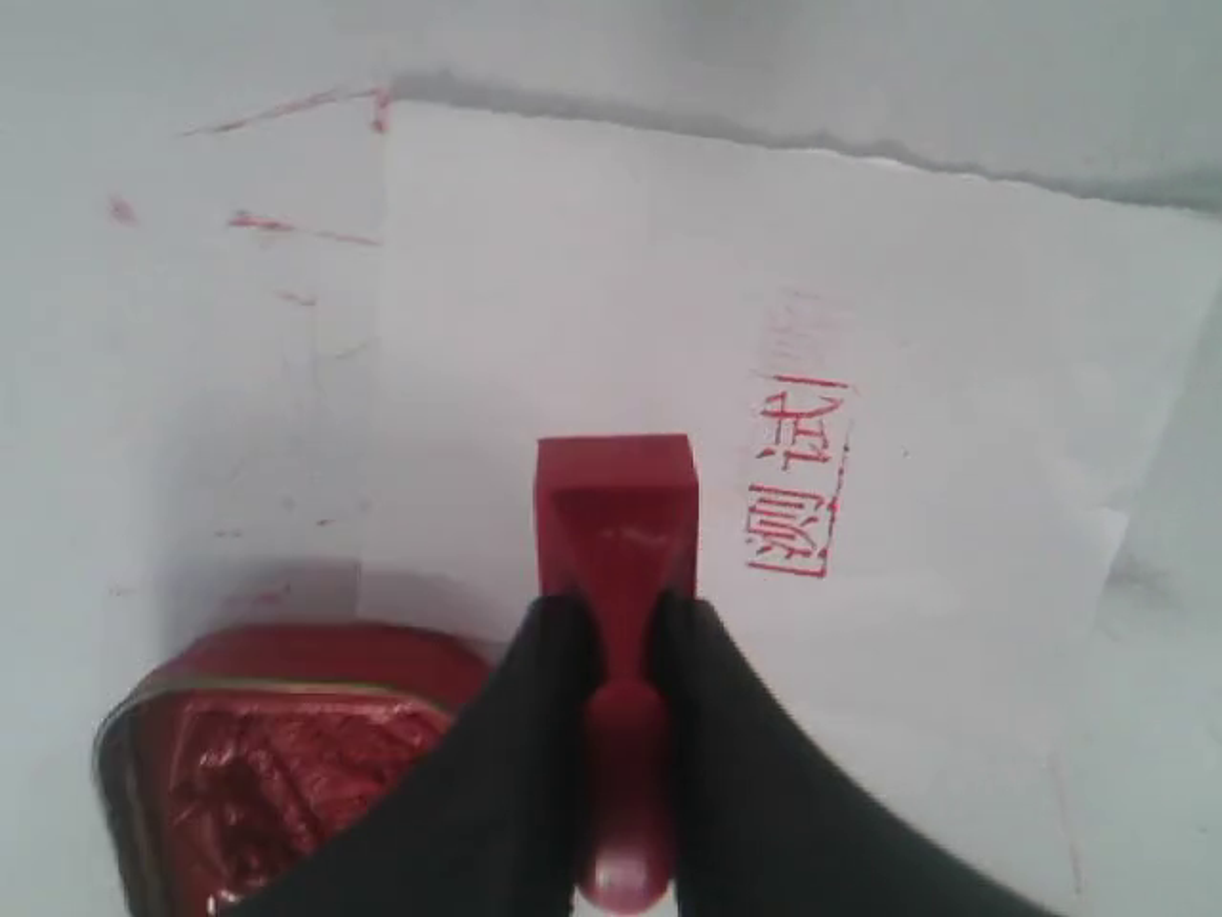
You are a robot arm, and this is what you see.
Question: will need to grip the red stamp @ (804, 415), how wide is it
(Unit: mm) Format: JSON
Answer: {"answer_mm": 18}

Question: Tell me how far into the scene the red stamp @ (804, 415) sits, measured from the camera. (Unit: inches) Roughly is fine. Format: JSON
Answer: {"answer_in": 7}

